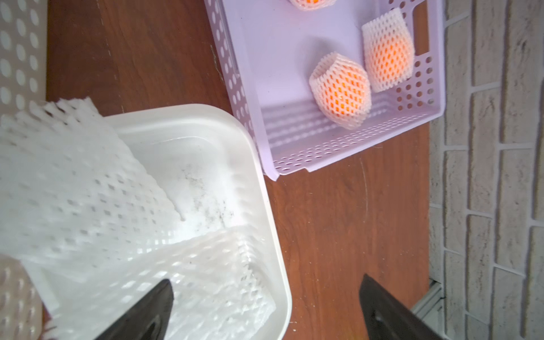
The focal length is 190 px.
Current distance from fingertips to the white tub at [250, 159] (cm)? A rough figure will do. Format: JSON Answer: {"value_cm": 11}
